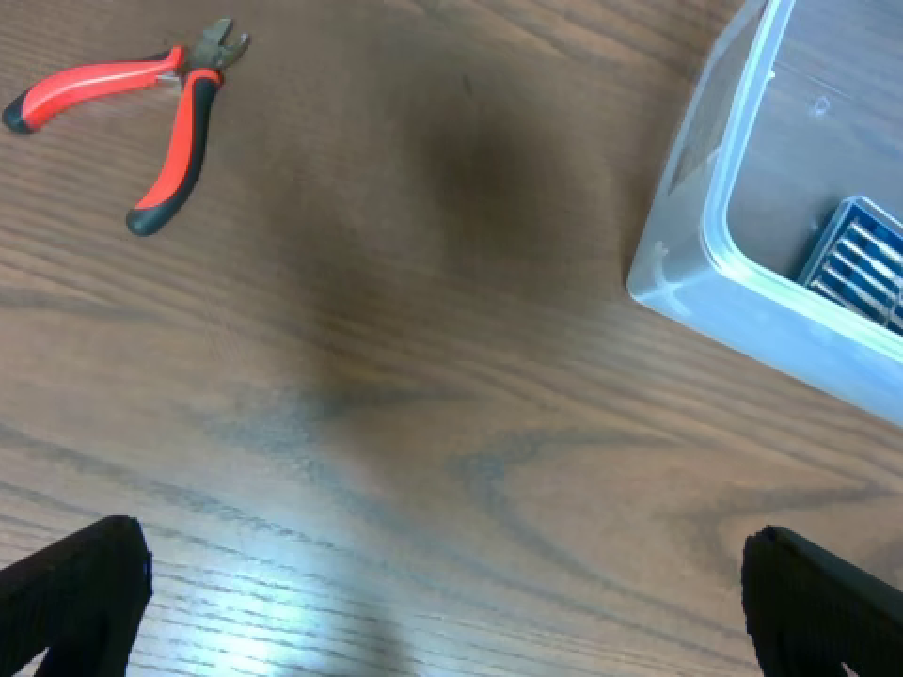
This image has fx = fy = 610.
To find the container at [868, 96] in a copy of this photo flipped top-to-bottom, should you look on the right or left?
right
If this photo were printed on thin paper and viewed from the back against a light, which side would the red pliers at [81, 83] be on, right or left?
right
